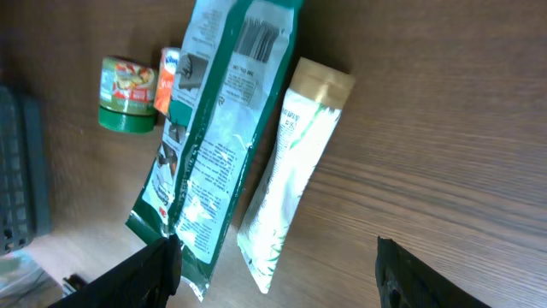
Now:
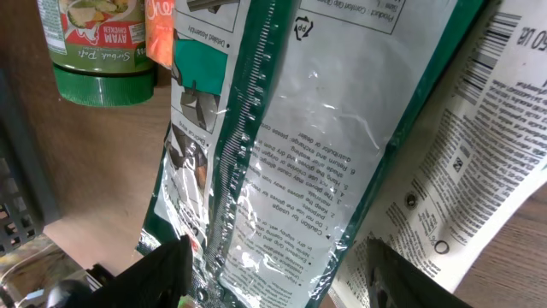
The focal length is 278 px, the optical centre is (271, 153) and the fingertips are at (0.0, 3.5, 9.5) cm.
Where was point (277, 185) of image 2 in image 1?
[208, 167]
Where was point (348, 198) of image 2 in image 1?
[235, 171]
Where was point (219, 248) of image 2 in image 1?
[177, 209]
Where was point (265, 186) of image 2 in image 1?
[202, 168]
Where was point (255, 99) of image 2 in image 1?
[202, 128]
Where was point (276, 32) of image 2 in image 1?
[212, 101]
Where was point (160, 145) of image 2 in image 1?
[151, 163]
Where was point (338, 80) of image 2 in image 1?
[231, 121]
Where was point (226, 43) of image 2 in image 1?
[192, 103]
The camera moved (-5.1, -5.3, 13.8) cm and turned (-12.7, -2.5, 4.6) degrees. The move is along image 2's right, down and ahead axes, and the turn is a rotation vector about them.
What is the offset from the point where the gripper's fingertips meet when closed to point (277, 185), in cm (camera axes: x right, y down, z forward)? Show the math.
Match in image 1: (208, 167)
Lens distortion: small
Corrected for the turn = (208, 167) rotated by (12.7, 2.5, -4.6) degrees = (219, 110)
Parallax in y = 110 - 185 = -75 px
Pixels from centre = 110 - 153 = -43 px
Depth = (focal length · move down - pixels from centre · move ahead) / parallax = (278 · (-5.3) - (-43) · 13.8) / (-75) = (-1473.4 - (-593.4)) / (-75) = -880 / (-75) = 11.7 cm
Right of the camera = (x - centre x) · depth / focal length = (277 - 271) · 11.7 / 278 = 0.3 cm
Down from the camera = (y - centre y) · depth / focal length = (185 - 153) · 11.7 / 278 = 1.3 cm
Offset = (right, down, depth) - fingertips = (0.3, 1.3, 11.7) - (0.0, 3.5, 9.5) = (0.3, -2.2, 2.2) cm
Would closing now pinch that exact spot? no
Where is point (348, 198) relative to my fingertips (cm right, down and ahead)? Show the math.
Match in image 1: (235, 171)
Lens distortion: small
Corrected for the turn = (235, 171) rotated by (12.7, 2.5, -4.6) degrees = (246, 111)
Parallax in x = 246 - 348 = -102 px
Pixels from centre = 246 - 271 = -25 px
Depth = (focal length · move right - pixels from centre · move ahead) / parallax = (278 · (-5.1) - (-25) · 13.8) / (-102) = (-1417.8 - (-345)) / (-102) = -1072.8 / (-102) = 10.5 cm
Right of the camera = (x - centre x) · depth / focal length = (348 - 271) · 10.5 / 278 = 2.9 cm
Down from the camera = (y - centre y) · depth / focal length = (198 - 153) · 10.5 / 278 = 1.7 cm
Offset = (right, down, depth) - fingertips = (2.9, 1.7, 10.5) - (0.0, 3.5, 9.5) = (2.9, -1.8, 1.0) cm
Would closing now pinch that exact spot? no
